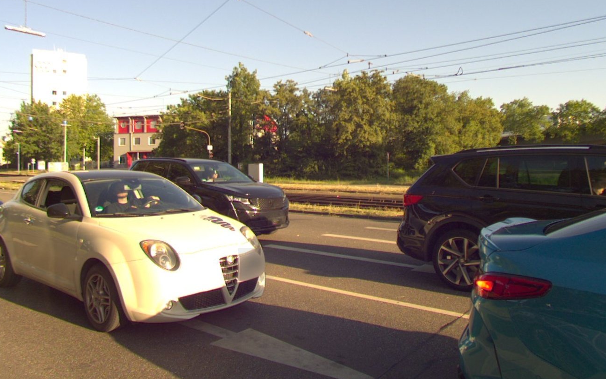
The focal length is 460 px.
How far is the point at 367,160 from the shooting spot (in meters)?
48.4

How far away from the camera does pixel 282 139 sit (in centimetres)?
5616

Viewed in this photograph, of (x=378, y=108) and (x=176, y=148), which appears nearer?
(x=378, y=108)

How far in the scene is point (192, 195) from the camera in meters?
5.66

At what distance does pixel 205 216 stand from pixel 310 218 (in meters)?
8.89

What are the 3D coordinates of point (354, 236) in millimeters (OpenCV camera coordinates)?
(1089, 954, 9921)

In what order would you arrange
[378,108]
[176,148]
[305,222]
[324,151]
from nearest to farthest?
[305,222], [378,108], [324,151], [176,148]

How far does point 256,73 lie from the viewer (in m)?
60.2

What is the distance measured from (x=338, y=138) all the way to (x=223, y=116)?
21.2 metres

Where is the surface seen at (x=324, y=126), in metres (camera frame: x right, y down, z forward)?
(2.59, -7.32, 55.18)

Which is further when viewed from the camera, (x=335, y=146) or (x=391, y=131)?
(x=391, y=131)

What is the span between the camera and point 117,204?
231 inches

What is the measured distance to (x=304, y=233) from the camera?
1027cm

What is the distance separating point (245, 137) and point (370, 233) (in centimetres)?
5683

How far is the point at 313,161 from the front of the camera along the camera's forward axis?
5096cm

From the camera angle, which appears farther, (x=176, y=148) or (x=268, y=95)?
(x=176, y=148)

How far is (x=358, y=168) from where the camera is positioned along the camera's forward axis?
48509 millimetres

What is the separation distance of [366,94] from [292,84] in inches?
510

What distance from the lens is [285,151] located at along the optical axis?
57.2 meters

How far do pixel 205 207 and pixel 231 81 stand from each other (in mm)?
58852

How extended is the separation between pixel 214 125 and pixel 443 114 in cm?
3184

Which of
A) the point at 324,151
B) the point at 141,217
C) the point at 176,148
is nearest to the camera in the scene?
the point at 141,217

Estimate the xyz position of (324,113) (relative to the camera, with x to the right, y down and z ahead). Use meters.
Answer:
(2.66, -9.08, 56.72)
